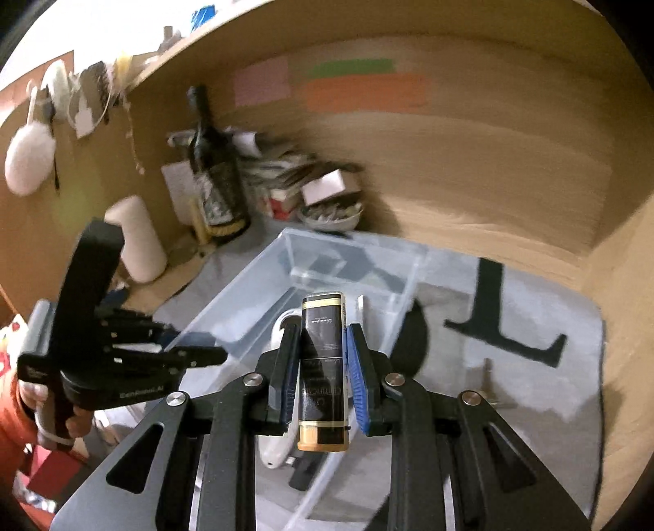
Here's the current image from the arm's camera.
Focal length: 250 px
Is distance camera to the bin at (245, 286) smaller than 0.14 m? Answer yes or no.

no

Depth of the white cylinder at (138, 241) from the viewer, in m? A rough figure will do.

0.32

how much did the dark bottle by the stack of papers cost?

i can't tell its price from the photo.

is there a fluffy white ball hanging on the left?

yes, there is

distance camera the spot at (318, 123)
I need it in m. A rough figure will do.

0.36

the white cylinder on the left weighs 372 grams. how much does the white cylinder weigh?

372 grams

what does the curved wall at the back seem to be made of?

light wood

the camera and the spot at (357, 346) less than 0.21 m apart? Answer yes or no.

yes

